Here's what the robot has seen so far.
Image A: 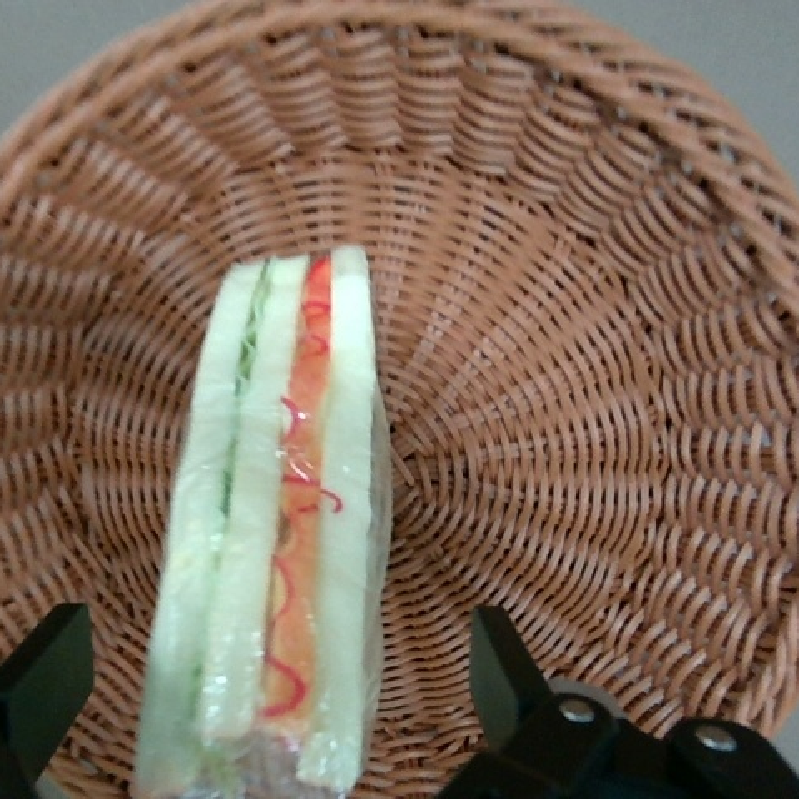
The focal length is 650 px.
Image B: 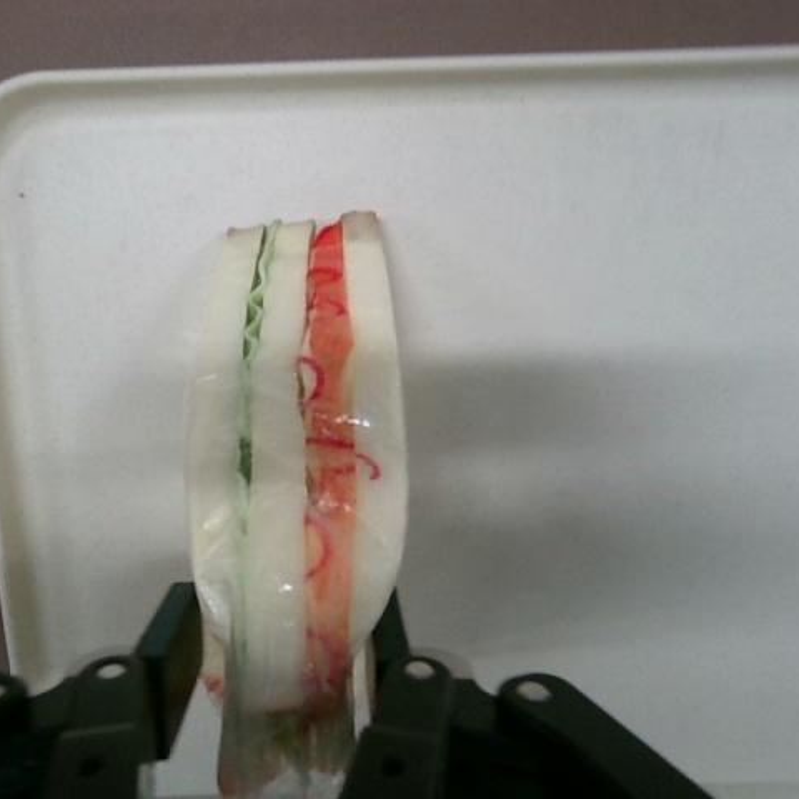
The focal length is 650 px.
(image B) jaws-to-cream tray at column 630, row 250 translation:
Right 0.10 meters; up 0.09 meters; forward 0.05 meters.
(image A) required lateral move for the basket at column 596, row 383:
Right.
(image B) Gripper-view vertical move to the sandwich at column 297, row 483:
Up.
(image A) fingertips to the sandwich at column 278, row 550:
0.02 meters.
